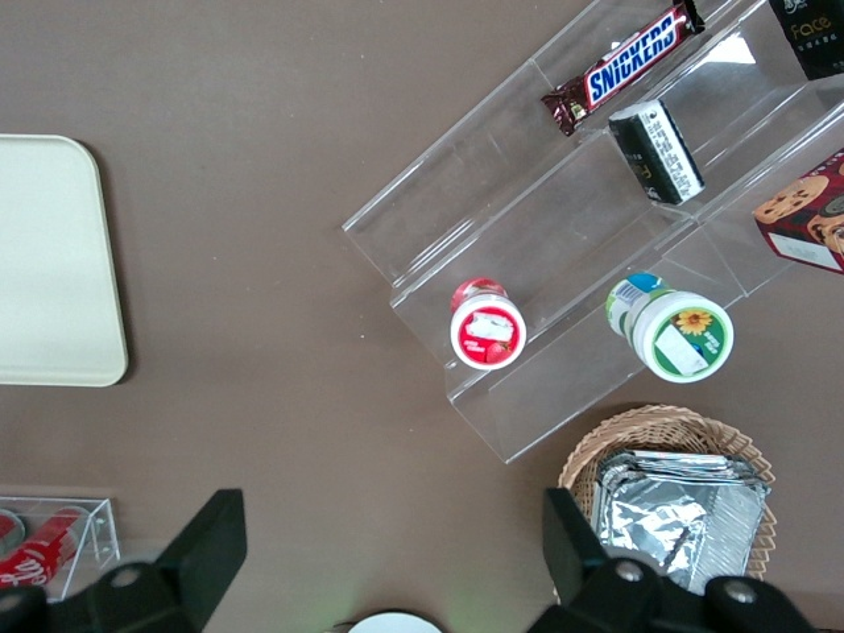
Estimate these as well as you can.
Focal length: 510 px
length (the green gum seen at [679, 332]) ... 9.1 cm
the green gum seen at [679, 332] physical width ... 4.9 cm
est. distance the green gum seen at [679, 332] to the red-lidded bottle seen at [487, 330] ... 12.7 cm
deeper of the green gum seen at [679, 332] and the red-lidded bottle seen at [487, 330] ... The red-lidded bottle
